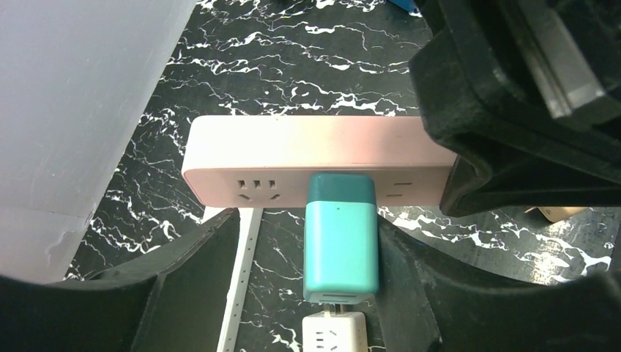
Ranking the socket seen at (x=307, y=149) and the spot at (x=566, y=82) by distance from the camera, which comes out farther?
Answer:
The socket seen at (x=307, y=149)
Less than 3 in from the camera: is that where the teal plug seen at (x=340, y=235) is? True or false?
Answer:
False
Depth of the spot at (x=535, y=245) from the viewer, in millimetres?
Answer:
312 mm
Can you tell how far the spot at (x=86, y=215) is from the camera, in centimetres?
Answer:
58.0 cm
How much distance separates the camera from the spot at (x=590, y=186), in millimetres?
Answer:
100 mm
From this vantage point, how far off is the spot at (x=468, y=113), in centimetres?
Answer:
5.5 cm
